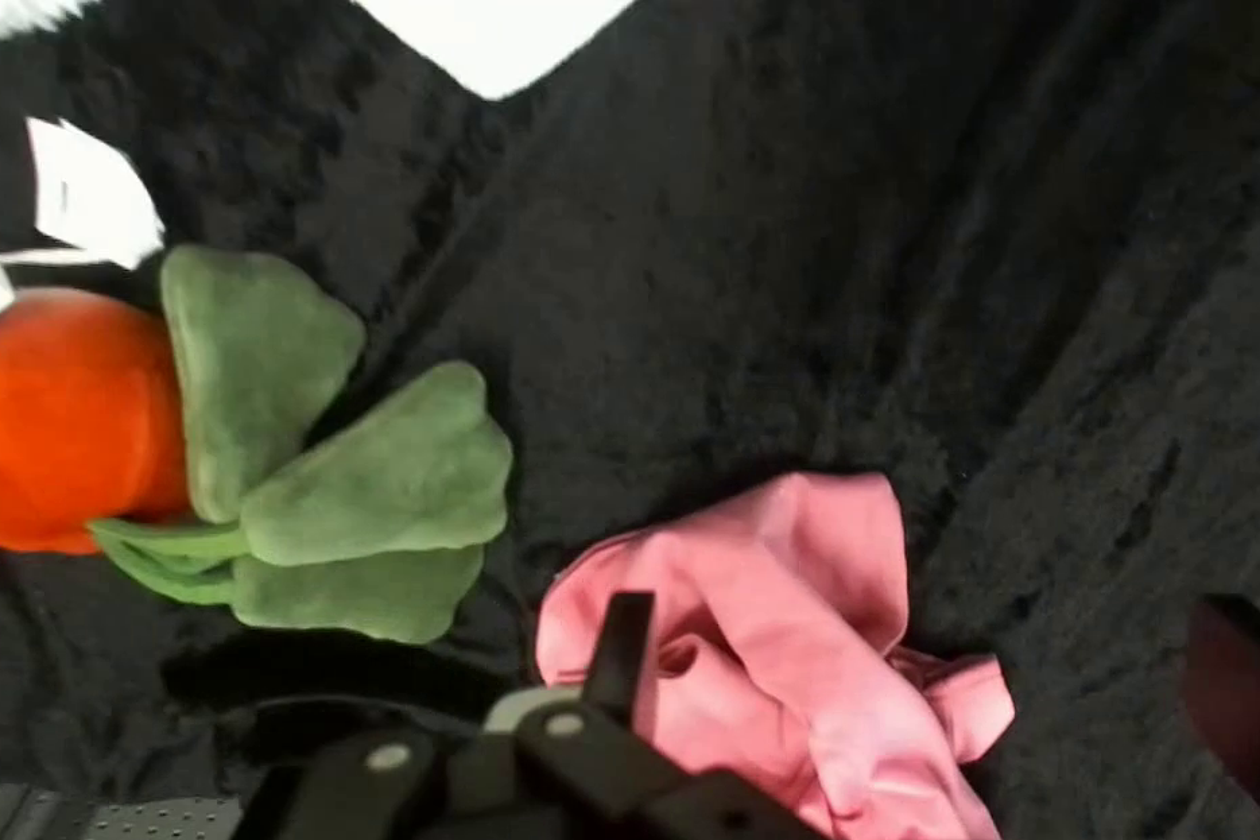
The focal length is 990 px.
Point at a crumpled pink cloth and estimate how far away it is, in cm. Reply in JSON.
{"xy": [802, 634], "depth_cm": 31.6}
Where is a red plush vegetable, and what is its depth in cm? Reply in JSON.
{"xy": [47, 418], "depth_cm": 25.1}
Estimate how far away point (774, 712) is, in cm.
33.7
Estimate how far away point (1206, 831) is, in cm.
41.8
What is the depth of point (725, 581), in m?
0.316
